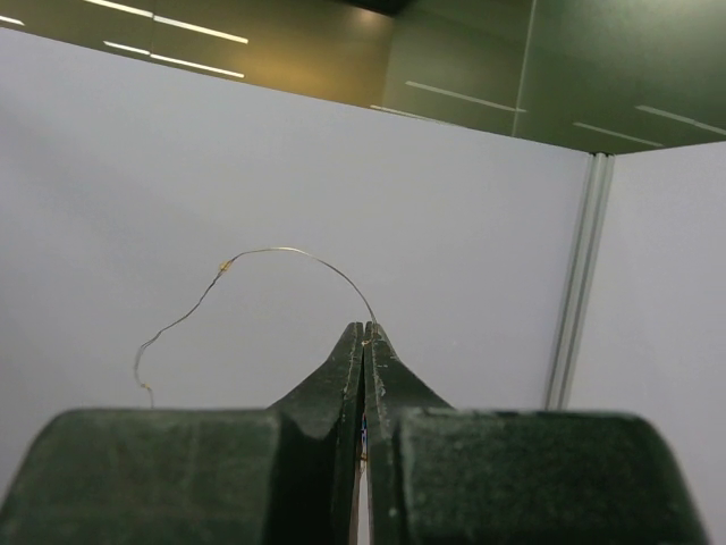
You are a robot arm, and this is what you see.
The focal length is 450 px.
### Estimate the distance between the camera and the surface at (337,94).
Roughly 215.1 cm.

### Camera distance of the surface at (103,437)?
The camera is 3.2 cm from the surface at (103,437).

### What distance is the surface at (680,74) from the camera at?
Roughly 73.1 cm.

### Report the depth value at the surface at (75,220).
Looks like 58.9 cm.

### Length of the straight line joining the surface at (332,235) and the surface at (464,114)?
About 171.9 cm, straight-line.

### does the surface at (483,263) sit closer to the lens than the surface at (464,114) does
yes

